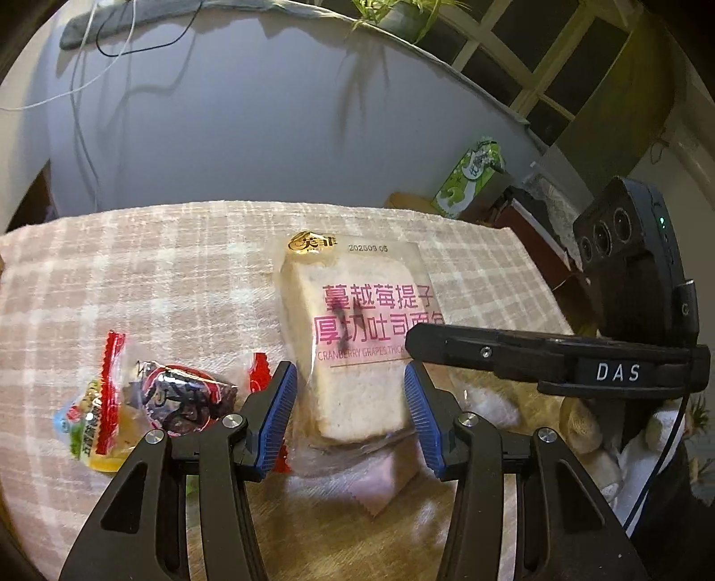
Quick one: depth of the surface at <194, 181>? Give it in cm.
52.4 centimeters

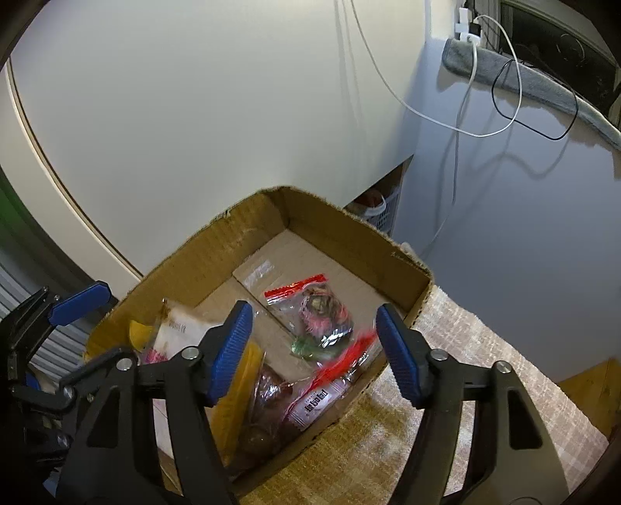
Quick one: depth of the surface at <442, 77>? Give it in cm.
35.7 centimeters

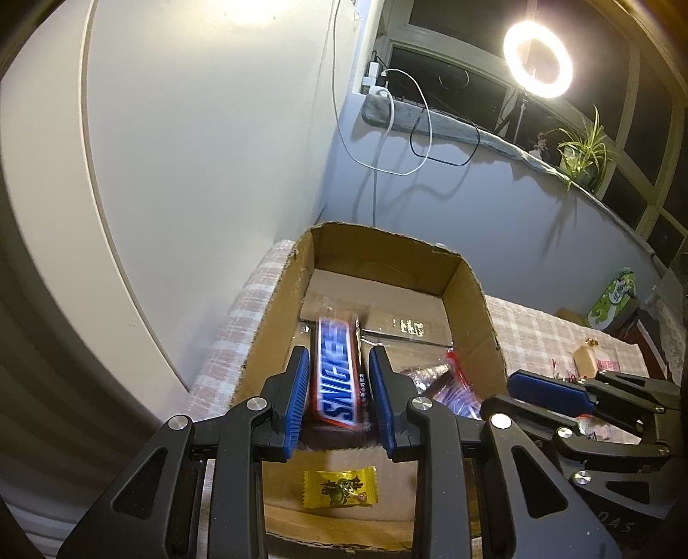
Quick one: depth of the surface at <382, 266>? Give it in cm.
29.0 centimeters

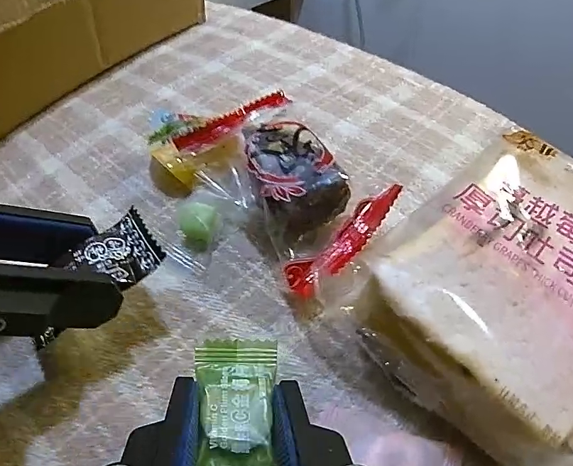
Quick one: depth of the surface at <111, 10>? Give it in cm.
22.8 centimeters

